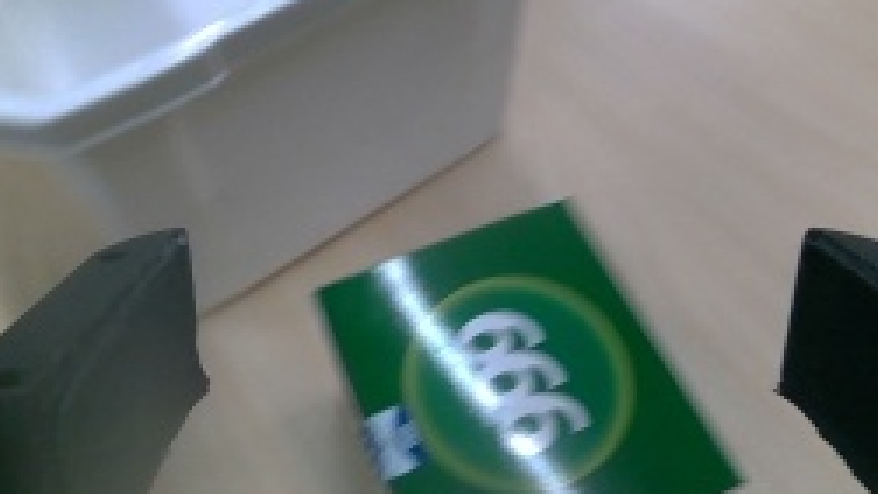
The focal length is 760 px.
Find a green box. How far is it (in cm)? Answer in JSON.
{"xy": [540, 439], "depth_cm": 17.5}
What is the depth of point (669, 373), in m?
0.184
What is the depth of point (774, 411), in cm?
25.1
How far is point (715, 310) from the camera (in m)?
0.272
